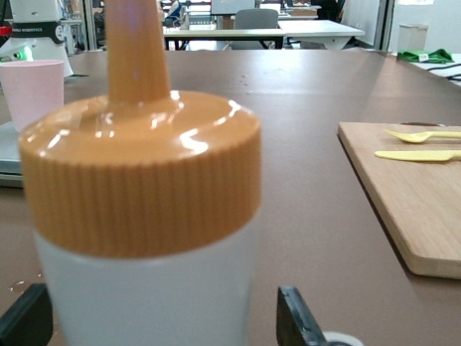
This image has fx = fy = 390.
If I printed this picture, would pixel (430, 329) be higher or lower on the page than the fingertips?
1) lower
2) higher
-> 1)
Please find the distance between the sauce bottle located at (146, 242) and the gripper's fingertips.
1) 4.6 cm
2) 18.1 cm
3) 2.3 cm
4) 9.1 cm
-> 4)
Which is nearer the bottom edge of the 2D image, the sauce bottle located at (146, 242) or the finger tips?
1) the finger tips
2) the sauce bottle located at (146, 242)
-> 1)
